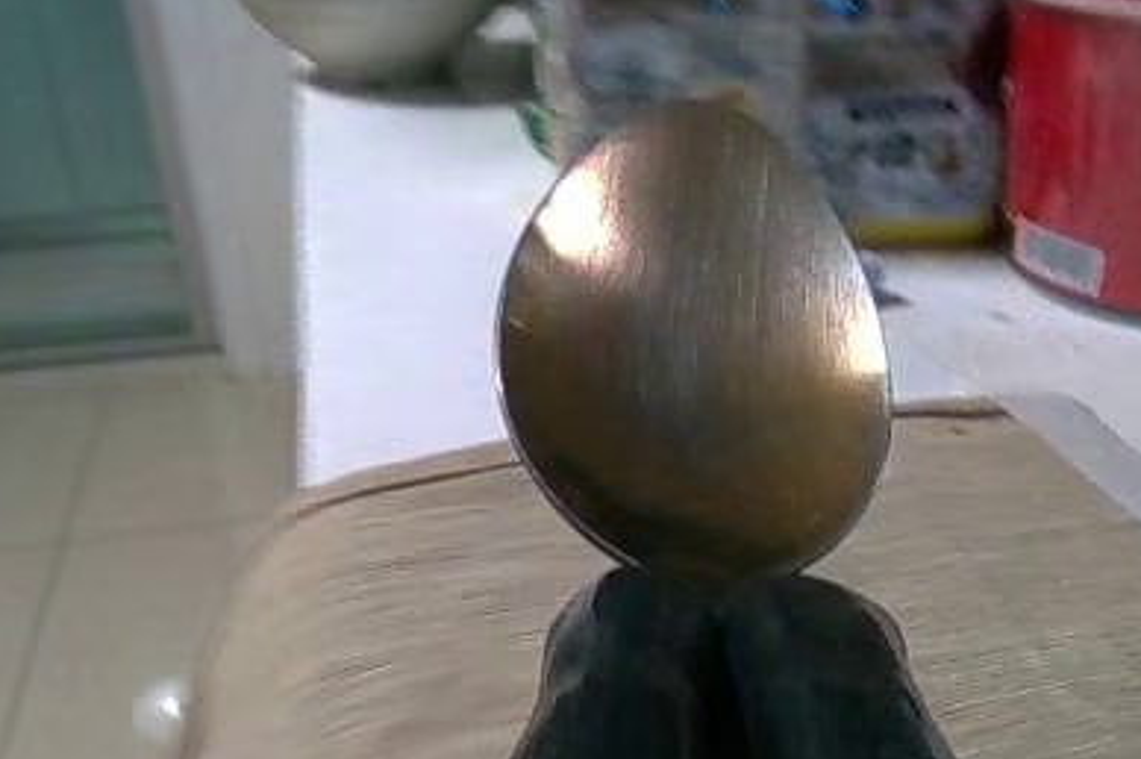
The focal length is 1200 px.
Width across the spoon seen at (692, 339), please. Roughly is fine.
0.04 metres.
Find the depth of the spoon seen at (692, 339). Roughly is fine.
0.13 metres.
